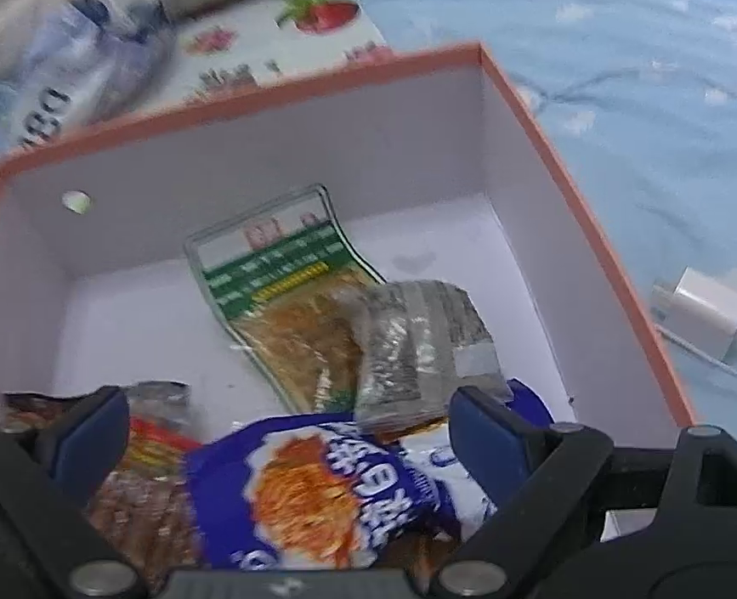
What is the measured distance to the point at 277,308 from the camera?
356 millimetres

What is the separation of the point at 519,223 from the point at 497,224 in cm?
4.9

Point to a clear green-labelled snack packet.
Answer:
(280, 282)

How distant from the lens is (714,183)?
39.5 centimetres

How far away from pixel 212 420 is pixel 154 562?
0.102 m

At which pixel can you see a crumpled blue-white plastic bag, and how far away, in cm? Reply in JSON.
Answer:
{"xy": [76, 78], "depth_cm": 48.3}

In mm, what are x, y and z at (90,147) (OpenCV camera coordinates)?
(-163, -89, 338)

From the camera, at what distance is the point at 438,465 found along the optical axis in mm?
254

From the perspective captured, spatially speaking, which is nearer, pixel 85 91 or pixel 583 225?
pixel 583 225

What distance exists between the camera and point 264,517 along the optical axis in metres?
0.241

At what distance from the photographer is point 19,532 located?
0.062 m

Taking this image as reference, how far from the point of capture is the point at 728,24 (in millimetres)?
521

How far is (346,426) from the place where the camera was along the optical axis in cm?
28.3

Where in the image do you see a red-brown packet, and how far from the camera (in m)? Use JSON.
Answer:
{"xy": [144, 486], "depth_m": 0.267}

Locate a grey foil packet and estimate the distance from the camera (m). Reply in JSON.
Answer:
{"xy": [416, 341], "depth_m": 0.298}

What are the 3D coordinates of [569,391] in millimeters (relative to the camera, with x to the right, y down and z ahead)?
(104, 48, 313)

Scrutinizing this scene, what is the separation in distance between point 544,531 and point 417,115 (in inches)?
12.59

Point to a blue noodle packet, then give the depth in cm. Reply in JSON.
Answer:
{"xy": [323, 494], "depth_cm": 24.2}

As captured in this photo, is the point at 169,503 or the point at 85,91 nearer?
the point at 169,503

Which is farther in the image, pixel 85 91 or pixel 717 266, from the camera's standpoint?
pixel 85 91

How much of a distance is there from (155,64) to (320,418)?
42.2 centimetres

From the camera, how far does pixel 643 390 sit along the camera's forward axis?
0.215 metres
